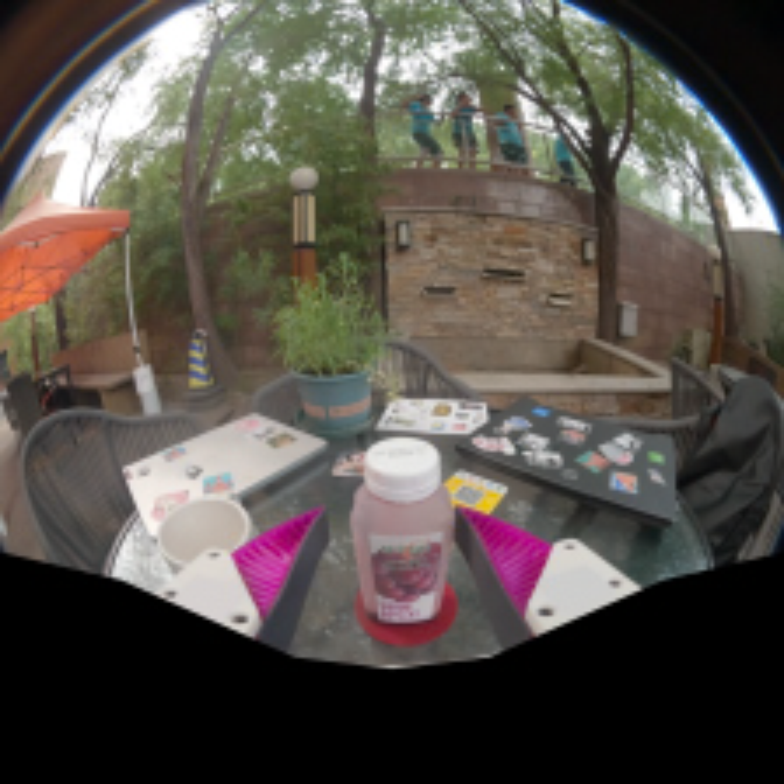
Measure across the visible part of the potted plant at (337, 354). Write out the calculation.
True size: about 26.3 cm
Endpoints: (310, 284), (364, 421)
Size in the image = sqrt((364 - 310)^2 + (421 - 284)^2) = 147 px
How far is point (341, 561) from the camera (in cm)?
27.2
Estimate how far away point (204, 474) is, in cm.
37.7
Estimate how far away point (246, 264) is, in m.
2.146
